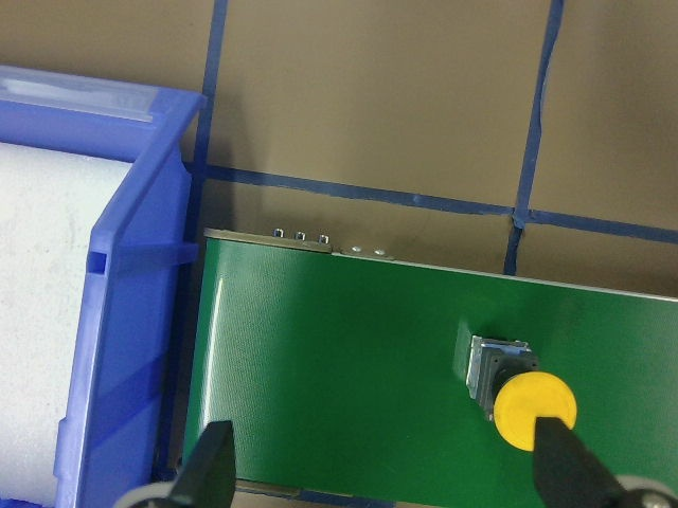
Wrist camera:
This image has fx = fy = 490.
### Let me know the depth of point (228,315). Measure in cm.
30.2 cm.

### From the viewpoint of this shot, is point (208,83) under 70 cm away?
Yes.

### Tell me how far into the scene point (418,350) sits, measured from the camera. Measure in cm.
30.1 cm.

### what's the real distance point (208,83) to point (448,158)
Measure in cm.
18.9 cm.

